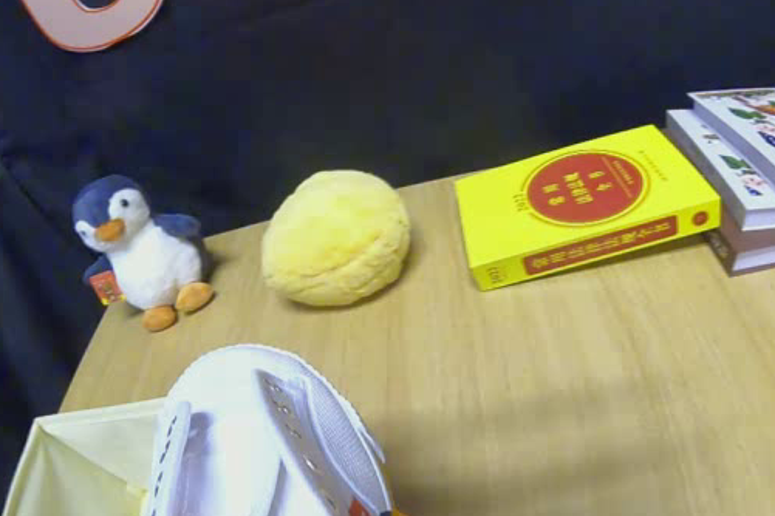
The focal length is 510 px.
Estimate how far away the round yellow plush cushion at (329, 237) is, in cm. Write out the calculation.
Physical size ≈ 14.6 cm
Endpoints: (265, 237), (409, 237)
Size in pixels = 409 − 265 = 144 px
Distance from the camera = focal length × physical size ÷ size in pixels = 510 × 14.6 ÷ 144 = 51.7 cm
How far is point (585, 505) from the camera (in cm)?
32.3
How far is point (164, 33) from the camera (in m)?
0.58
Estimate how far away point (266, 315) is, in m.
0.58
